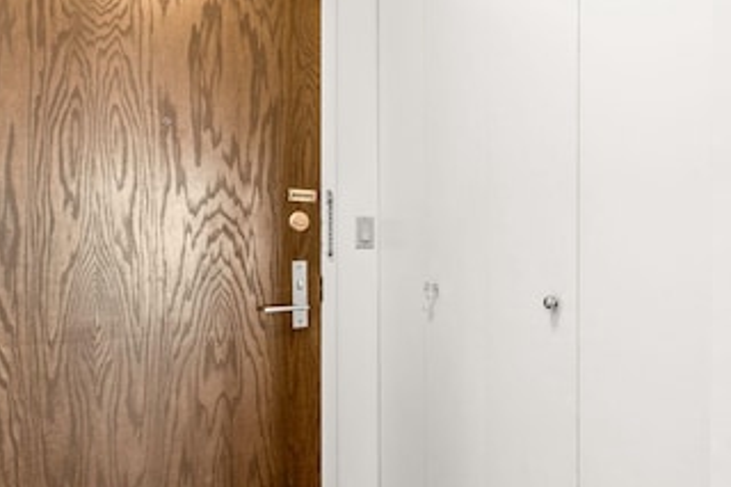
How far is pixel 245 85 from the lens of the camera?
2021 millimetres

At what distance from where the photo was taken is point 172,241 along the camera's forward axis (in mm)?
1958

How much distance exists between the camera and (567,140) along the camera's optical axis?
1.25 metres

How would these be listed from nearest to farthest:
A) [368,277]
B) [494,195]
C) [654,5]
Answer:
[654,5] < [494,195] < [368,277]

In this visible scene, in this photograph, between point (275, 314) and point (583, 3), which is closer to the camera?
point (583, 3)

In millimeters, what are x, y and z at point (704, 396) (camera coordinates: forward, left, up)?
(905, -627, -284)

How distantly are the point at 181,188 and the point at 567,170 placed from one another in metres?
1.25

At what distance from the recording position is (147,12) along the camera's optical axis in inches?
75.9

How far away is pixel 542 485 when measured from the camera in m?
1.34

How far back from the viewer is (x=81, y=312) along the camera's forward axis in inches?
74.1

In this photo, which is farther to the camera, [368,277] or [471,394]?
[368,277]

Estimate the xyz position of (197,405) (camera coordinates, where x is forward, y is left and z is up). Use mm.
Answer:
(1977, 502, -528)

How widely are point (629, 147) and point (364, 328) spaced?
1.36 metres

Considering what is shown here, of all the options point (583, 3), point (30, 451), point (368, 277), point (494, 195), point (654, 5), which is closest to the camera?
point (654, 5)

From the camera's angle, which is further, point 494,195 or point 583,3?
point 494,195

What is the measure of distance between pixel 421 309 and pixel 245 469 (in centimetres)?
80

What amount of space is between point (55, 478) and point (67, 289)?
1.79ft

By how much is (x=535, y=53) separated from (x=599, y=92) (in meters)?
0.26

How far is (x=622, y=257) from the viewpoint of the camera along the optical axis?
110cm

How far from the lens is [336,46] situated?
215 cm

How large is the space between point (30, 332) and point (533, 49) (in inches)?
63.3

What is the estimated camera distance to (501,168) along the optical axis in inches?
58.5

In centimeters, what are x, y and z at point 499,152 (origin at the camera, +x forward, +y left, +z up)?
(150, -39, 25)
